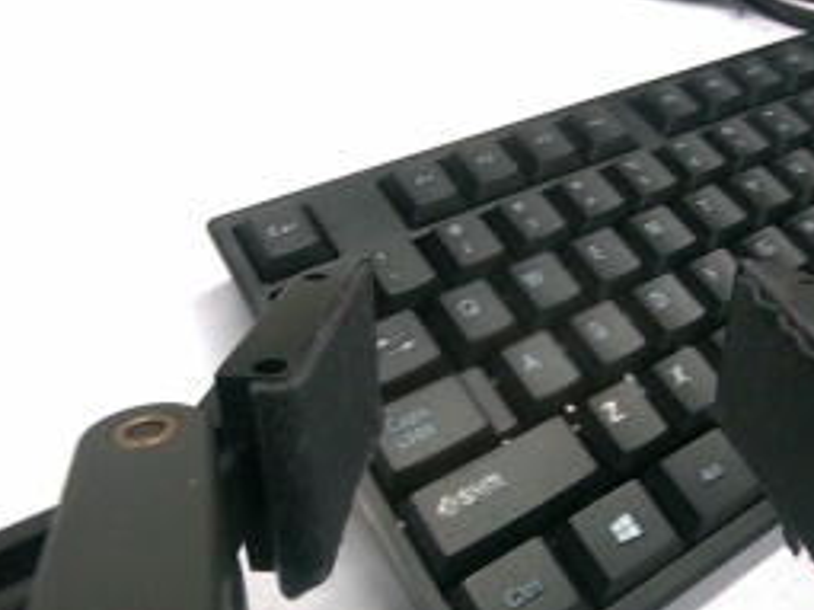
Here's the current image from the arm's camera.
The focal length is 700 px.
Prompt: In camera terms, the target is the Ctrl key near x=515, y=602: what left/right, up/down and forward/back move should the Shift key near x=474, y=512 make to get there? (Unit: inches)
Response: 0.3 inches to the right, 0.6 inches down, 0.3 inches back

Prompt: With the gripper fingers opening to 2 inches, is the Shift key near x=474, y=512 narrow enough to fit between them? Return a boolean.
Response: true

